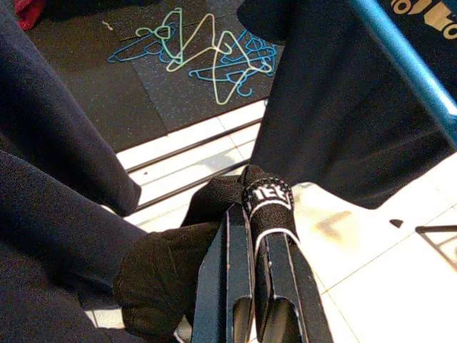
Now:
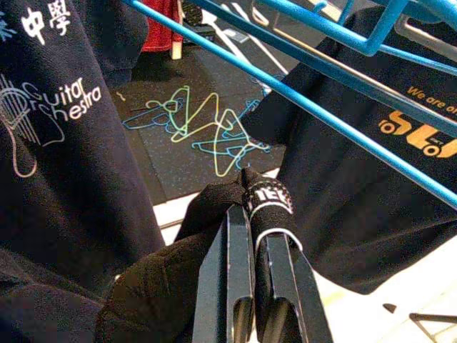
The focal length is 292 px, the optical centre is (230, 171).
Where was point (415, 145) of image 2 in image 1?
[434, 26]
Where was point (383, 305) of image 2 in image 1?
[390, 221]
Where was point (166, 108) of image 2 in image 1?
[158, 35]
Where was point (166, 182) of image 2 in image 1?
[165, 114]
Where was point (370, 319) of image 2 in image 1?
[376, 234]
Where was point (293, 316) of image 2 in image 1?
on the gripper
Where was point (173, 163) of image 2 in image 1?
[170, 94]
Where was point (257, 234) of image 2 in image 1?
on the gripper
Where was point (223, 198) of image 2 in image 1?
on the gripper
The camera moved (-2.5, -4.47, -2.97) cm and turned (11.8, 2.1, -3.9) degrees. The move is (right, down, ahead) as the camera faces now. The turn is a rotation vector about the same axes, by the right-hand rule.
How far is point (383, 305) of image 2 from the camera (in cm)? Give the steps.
In image 1: (390, 221)
Lens distortion: small
Corrected for the turn = (390, 221) rotated by (-11.8, -2.1, 3.9) degrees = (380, 296)
Parallax in y = 296 − 305 = -9 px, too small to triangulate
Depth by eye ≈ 94.8 cm
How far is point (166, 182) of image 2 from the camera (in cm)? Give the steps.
In image 1: (165, 114)
Lens distortion: small
Corrected for the turn = (165, 114) rotated by (-11.8, -2.1, 3.9) degrees = (157, 170)
Parallax in y = 170 − 182 = -12 px
Pixels from centre = 170 − 171 = -1 px
Depth = (focal length × move down − pixels from centre × move ahead) ÷ parallax = (292 × (-4.47) − (-1) × (-2.97)) ÷ (-12) = (-1305.24 − 2.97) ÷ (-12) = -1308.21 ÷ (-12) = 109.0 cm
